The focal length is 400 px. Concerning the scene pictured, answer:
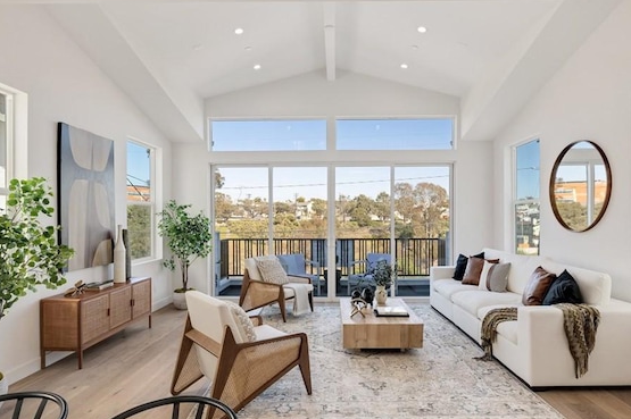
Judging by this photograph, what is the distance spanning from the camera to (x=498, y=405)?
2.76 metres

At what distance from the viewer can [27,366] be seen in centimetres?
343

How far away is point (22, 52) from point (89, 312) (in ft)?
7.48

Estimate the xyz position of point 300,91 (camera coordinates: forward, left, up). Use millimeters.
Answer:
(6392, 227, 1855)

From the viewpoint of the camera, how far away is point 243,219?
21.7 ft

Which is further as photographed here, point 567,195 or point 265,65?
point 265,65

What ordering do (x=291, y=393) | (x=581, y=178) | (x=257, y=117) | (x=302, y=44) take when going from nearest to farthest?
1. (x=291, y=393)
2. (x=581, y=178)
3. (x=302, y=44)
4. (x=257, y=117)

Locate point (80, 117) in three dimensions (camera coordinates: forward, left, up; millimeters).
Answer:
(4213, 2402, 939)

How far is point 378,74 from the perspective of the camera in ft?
20.3

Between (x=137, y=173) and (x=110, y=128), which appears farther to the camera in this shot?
(x=137, y=173)

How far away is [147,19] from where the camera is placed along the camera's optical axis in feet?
13.3

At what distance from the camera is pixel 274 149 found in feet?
21.2

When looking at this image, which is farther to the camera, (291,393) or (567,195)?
(567,195)

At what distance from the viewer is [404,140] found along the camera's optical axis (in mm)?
6410

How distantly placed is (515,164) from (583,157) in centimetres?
177

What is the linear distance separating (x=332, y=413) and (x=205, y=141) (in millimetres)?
4898

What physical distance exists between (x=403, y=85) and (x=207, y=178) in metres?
3.43

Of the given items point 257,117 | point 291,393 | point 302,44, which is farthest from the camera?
point 257,117

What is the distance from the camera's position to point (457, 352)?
3879mm

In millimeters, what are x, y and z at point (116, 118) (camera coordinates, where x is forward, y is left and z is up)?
(4892, 2364, 1079)

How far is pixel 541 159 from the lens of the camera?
16.2ft

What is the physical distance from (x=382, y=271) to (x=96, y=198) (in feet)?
10.5

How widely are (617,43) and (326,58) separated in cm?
331
